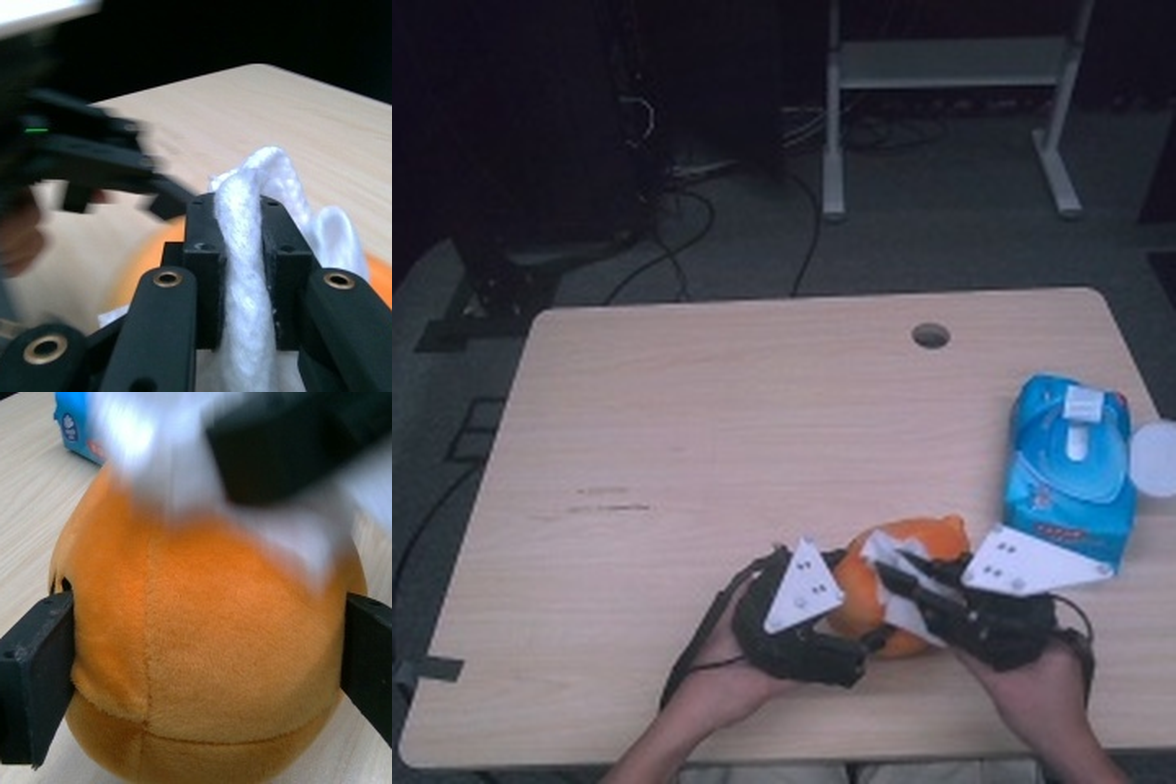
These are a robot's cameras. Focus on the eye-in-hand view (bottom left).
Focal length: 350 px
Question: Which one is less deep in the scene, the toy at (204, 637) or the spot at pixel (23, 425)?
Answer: The toy at (204, 637).

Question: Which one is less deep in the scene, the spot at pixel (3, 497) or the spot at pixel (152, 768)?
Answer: The spot at pixel (152, 768).

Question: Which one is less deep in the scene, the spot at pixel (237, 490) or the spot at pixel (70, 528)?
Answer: The spot at pixel (237, 490).

